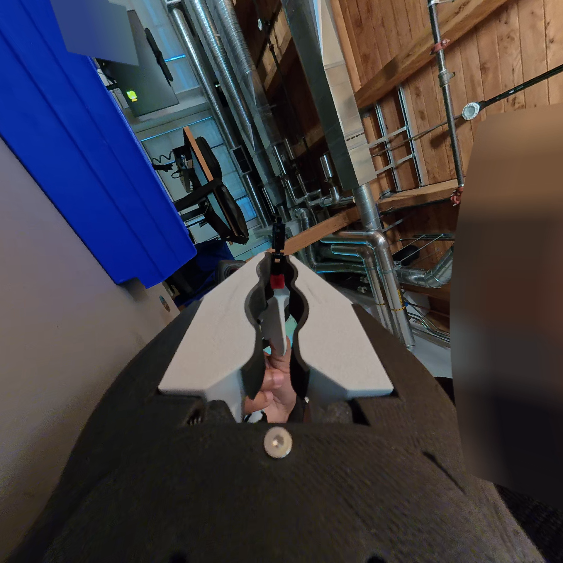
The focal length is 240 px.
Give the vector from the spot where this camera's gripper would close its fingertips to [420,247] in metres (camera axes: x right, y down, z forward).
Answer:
(1.875, -0.442, 3.030)

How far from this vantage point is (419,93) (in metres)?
2.415

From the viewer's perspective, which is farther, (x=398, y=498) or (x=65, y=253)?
(x=65, y=253)

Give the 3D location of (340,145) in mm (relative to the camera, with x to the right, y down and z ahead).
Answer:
(634, -1458, 2522)

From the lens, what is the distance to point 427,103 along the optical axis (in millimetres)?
2396

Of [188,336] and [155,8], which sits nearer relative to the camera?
[188,336]

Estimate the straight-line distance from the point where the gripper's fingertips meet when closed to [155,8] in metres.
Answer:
7.674

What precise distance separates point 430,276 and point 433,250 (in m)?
0.907

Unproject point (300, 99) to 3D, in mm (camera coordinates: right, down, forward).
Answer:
(314, -3019, 3925)

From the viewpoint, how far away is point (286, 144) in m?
4.226

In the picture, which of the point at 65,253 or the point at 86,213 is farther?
the point at 86,213

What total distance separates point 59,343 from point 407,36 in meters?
3.494

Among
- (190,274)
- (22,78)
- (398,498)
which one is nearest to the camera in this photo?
(398,498)

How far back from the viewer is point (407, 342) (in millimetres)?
2905

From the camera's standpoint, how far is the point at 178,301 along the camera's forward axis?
2.367 meters

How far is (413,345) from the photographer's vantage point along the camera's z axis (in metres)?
2.914

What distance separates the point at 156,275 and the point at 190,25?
7050 mm

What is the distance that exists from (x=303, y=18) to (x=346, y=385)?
3.268 m

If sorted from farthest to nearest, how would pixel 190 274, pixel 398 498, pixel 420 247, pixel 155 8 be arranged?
1. pixel 155 8
2. pixel 420 247
3. pixel 190 274
4. pixel 398 498

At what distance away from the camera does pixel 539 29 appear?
5.175 ft

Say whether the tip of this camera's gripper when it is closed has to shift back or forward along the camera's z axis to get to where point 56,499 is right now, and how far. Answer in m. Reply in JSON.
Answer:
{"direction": "back", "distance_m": 0.107}

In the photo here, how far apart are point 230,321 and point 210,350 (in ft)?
0.044

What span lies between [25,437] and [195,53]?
23.055ft

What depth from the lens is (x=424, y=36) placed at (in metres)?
1.839

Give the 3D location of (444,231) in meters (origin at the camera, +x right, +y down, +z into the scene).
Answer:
(1.968, -0.607, 2.853)

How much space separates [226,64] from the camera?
4523 mm

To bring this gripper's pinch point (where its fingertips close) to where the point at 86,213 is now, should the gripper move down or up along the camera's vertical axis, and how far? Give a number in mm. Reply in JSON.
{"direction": "up", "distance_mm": 57}
